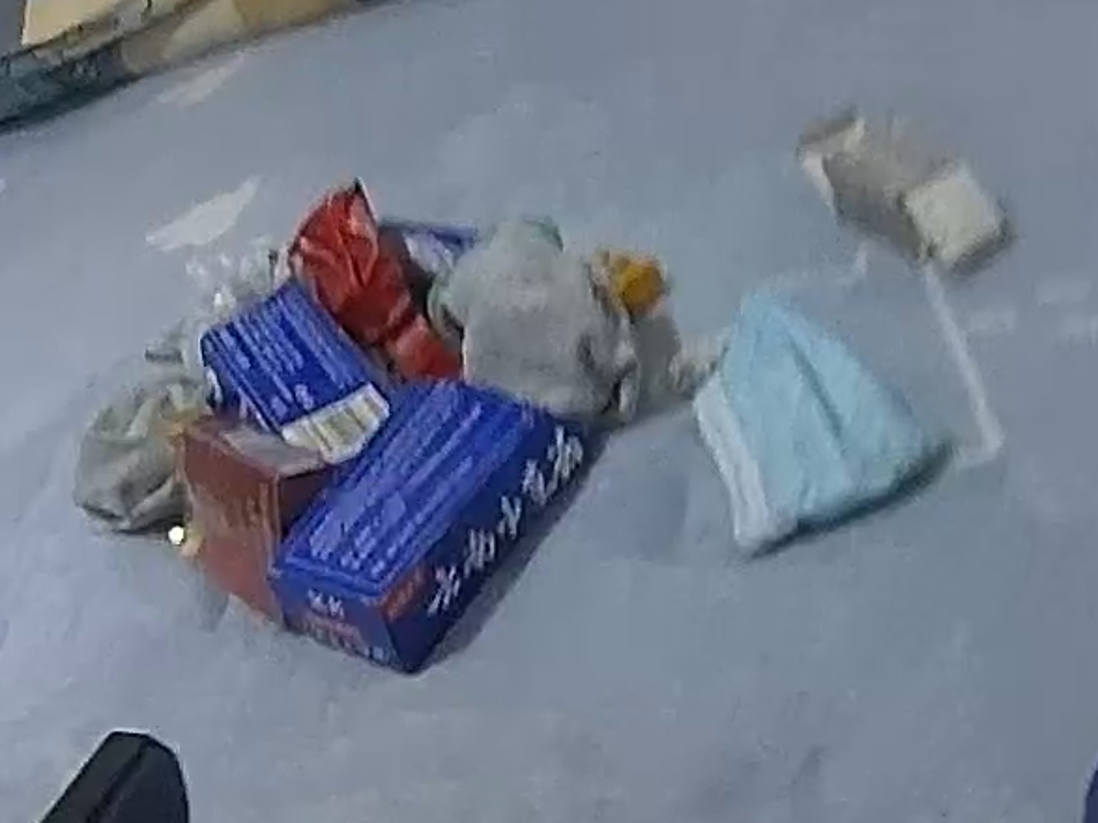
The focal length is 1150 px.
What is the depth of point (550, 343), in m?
0.38
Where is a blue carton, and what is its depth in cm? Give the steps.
Location: (462, 470)
Opposite edges: (320, 641), (522, 402)
Size in the image = sqrt((522 - 320)**2 + (641 - 402)**2) = 313 px
Real size ~ 10.0 cm
Depth = focal length * real size / size in the image = 1150 * 10.0 / 313 = 36.7 cm
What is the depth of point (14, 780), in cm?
33.9
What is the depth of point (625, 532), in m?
0.36
